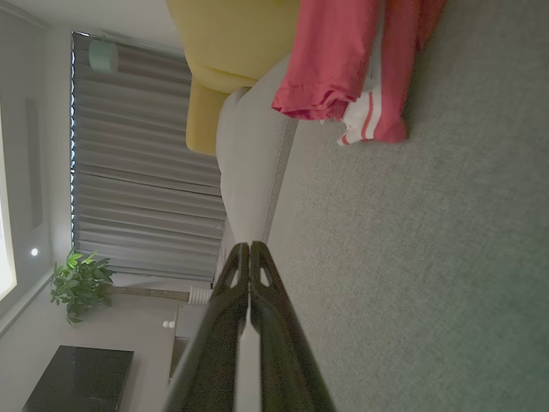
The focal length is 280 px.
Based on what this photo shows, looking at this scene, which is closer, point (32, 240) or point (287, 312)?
point (287, 312)

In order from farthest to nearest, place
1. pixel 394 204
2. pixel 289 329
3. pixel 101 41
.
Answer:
pixel 101 41
pixel 394 204
pixel 289 329

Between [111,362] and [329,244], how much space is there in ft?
10.04

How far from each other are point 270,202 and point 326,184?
36.7 centimetres

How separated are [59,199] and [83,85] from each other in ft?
4.78

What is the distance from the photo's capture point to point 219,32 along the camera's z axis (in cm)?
76.8

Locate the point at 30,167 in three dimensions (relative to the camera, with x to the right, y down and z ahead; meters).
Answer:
(-2.772, -0.453, 2.956)

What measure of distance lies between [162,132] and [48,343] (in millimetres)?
2639

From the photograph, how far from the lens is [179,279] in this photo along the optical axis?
4.09 m

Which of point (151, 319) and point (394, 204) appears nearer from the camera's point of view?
point (394, 204)

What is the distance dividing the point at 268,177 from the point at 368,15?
0.47 metres

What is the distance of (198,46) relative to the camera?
103.3 centimetres

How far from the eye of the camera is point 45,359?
231.3 cm

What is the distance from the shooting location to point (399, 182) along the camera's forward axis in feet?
0.56

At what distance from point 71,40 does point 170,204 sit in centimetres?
211.9

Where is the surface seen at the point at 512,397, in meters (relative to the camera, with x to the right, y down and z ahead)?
(0.087, 0.070, 0.101)

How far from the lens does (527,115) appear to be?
0.12 m

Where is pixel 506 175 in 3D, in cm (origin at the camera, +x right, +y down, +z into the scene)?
(9.2, -1.2, 12.0)

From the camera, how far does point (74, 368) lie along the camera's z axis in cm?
224.9

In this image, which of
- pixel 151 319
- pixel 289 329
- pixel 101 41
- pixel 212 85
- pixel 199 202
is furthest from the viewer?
pixel 199 202

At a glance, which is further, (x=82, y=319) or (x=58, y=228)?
(x=58, y=228)

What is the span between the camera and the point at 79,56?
10.029 feet

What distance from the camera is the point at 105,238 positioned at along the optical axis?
3.71 m
